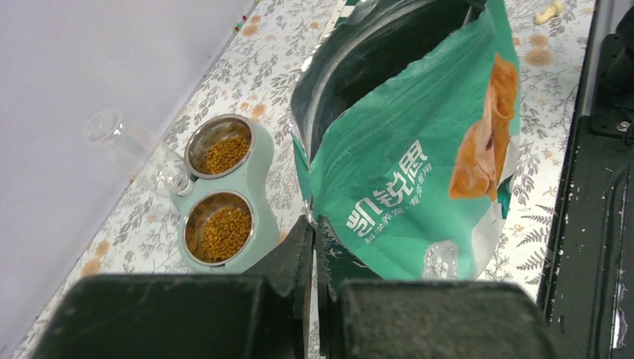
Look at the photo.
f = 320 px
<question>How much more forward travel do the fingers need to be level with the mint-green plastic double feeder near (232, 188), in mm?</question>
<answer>241 mm</answer>
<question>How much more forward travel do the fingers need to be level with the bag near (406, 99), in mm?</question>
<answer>45 mm</answer>
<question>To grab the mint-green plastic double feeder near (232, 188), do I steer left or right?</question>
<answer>left</answer>
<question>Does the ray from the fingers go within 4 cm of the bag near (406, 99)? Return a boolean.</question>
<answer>false</answer>
